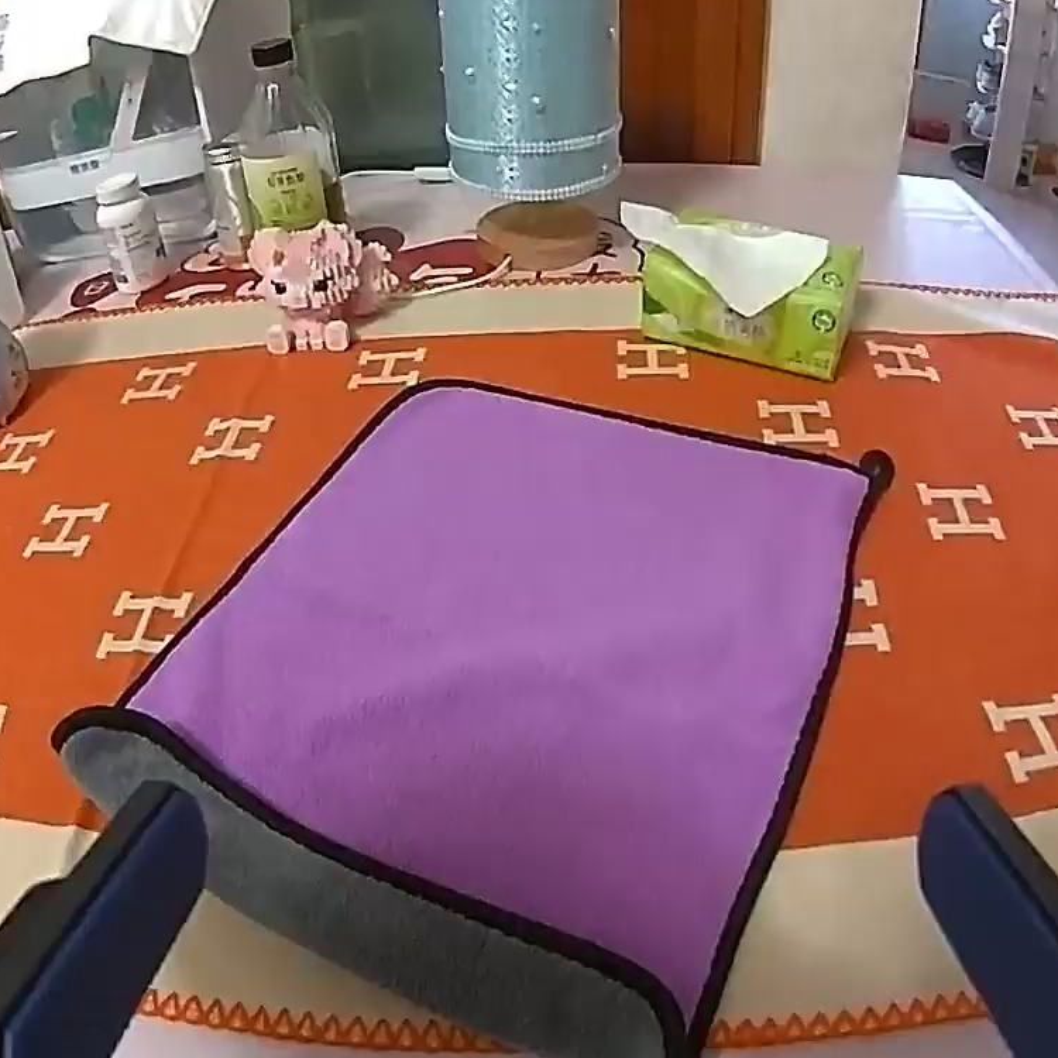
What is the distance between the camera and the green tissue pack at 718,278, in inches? Roughly 19.7 in.
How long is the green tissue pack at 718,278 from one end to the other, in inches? Roughly 5.4 in.
